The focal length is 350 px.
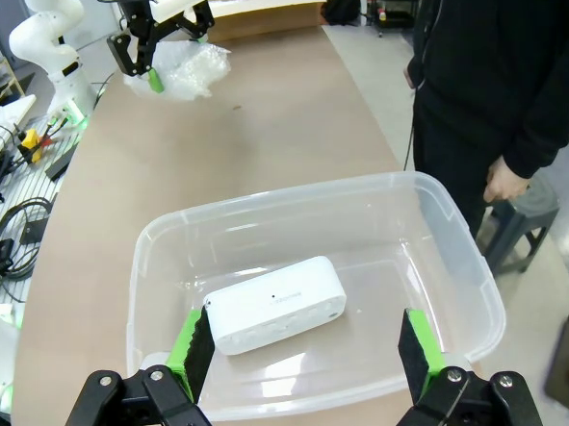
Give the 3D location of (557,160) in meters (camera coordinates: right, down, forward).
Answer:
(1.702, -0.339, 1.676)

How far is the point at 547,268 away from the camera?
50.22 inches

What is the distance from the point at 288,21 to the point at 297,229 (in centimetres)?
70.3

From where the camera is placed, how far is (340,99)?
0.63 meters

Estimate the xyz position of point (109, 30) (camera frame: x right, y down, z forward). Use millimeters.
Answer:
(-2323, -2434, 3765)

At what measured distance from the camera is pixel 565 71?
1.186ft

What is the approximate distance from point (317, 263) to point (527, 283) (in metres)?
1.41

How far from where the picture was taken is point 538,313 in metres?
1.16

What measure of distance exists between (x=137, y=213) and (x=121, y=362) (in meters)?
0.23

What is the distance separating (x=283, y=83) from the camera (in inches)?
27.12

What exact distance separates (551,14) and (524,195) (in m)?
0.90

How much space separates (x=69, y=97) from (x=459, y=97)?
41.10 inches

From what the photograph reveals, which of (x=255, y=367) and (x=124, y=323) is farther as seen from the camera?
(x=124, y=323)

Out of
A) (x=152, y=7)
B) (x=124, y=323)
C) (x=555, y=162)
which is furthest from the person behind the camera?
(x=555, y=162)

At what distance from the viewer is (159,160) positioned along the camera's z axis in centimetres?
57.8

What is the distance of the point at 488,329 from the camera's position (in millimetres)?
255

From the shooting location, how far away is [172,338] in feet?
1.20

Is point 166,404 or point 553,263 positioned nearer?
point 166,404

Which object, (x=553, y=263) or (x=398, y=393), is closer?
(x=398, y=393)

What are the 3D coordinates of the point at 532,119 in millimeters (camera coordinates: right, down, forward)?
(410, -157, 458)

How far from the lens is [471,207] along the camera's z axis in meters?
0.72

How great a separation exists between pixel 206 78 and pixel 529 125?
515mm

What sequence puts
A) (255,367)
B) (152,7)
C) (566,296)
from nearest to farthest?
(152,7)
(255,367)
(566,296)
